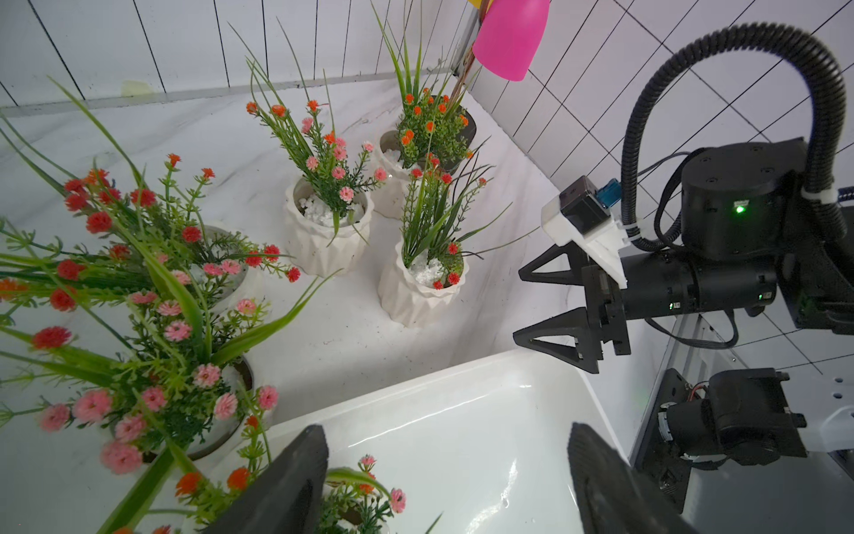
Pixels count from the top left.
- Compared with the pot at pixel (321, 254), is the gripper farther left? Reply YES or NO.
- NO.
- Robot gripper question: is the potted gypsophila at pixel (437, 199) more than 54 cm from the fingertips in a straight line? Reply YES or NO.
- NO.
